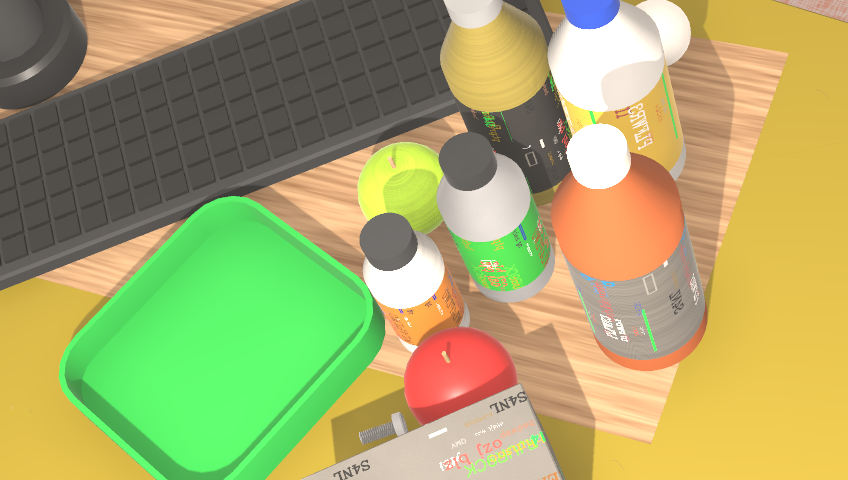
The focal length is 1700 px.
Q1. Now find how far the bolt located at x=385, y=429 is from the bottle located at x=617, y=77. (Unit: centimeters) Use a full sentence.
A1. A straight line from the bottle located at x=617, y=77 to the bolt located at x=385, y=429 would be 24.3 cm long.

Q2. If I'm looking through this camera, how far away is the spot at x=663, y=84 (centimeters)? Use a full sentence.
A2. The z-distance from the camera to the spot at x=663, y=84 is 95.8 cm.

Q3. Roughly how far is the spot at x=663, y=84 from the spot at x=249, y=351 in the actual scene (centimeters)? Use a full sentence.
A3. The segment joining the spot at x=663, y=84 and the spot at x=249, y=351 has a length of 30.1 cm.

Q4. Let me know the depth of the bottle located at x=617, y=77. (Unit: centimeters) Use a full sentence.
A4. Judging by eye, the bottle located at x=617, y=77 is 92.8 cm from the camera.

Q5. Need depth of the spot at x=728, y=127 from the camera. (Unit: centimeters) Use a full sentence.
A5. In this image, the depth of the spot at x=728, y=127 is roughly 104.0 cm.

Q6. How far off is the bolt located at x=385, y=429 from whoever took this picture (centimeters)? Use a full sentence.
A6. Along the camera's viewing axis, the bolt located at x=385, y=429 is 98.6 cm out.

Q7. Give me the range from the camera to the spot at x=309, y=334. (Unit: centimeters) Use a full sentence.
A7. From the viewpoint of this photo, the spot at x=309, y=334 is 103.9 cm away.

